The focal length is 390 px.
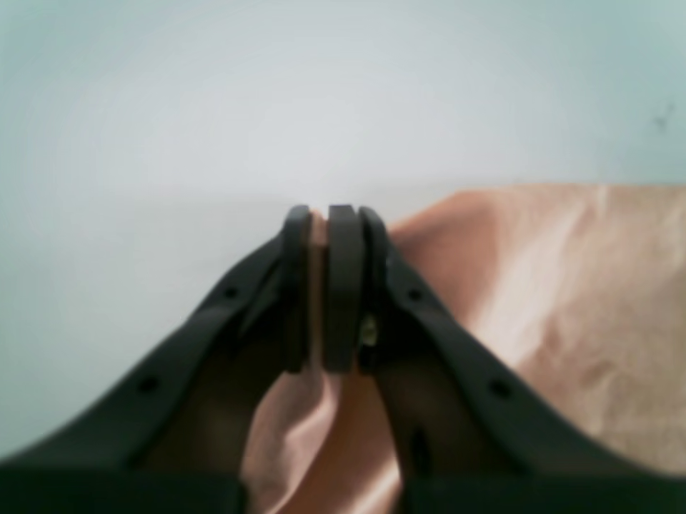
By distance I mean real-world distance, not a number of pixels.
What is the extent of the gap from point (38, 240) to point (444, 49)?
0.534 ft

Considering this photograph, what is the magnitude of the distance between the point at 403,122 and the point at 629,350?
11.9cm

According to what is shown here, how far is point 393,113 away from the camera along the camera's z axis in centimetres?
14.5

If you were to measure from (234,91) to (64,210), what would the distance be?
7.5 centimetres

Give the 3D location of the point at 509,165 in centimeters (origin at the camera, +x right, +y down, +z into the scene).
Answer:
(6.1, -3.4, 14.7)

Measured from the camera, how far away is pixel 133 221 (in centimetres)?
13.7

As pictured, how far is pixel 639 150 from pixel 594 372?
0.282 feet

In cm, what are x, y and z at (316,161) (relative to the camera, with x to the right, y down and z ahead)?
(-1.0, -3.5, 14.4)

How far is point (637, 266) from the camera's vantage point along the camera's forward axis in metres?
0.149

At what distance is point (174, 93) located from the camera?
0.138 meters

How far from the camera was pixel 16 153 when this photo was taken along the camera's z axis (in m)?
0.133

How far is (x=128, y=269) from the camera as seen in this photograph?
13.6 centimetres

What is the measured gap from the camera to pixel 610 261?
14.9 centimetres

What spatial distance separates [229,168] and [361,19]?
0.073m

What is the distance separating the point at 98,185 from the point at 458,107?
134mm

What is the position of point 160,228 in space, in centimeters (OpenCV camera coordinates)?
(-6.6, -1.1, 13.8)

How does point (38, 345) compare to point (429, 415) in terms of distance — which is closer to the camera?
point (429, 415)

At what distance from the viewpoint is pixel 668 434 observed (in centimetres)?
14.7

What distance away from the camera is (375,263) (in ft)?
0.310

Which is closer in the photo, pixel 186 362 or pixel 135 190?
pixel 186 362

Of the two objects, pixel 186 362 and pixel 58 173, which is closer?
pixel 186 362
